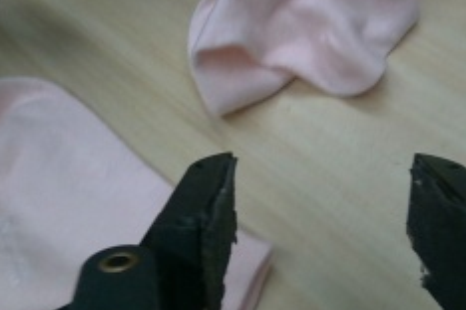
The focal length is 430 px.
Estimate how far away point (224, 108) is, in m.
0.18
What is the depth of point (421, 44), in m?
0.19
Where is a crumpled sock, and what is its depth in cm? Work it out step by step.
Position in the image: (303, 20)
Edge pixels: (190, 57), (418, 1)
Size in the image = sqrt((418 - 190)^2 + (57 - 1)^2) = 235 px
True size ≈ 10.1 cm
Distance from the camera = focal length * true size / size in the image = 430 * 10.1 / 235 = 18.5 cm
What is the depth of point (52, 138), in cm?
19.8
